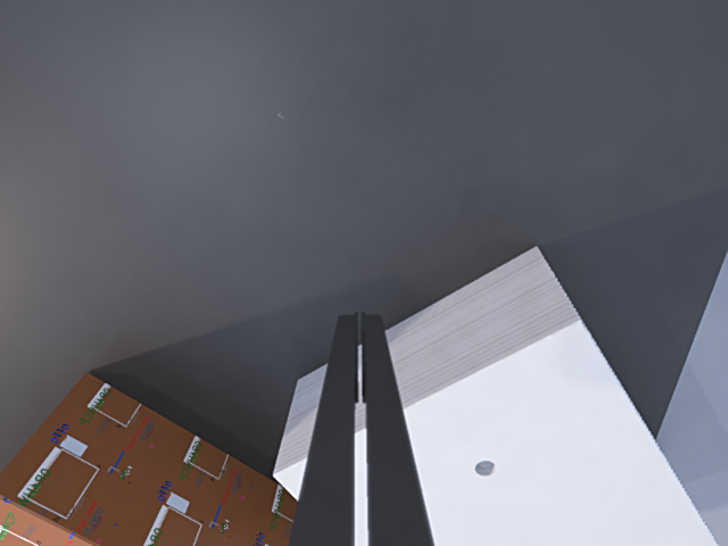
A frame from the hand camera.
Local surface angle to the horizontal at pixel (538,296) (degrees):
90°
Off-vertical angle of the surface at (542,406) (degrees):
90°
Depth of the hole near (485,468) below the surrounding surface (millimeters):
4 millimetres
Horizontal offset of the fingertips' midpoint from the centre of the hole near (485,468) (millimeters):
88 millimetres
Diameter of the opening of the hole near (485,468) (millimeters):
8 millimetres
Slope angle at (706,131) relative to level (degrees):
0°
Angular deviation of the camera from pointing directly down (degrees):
26°
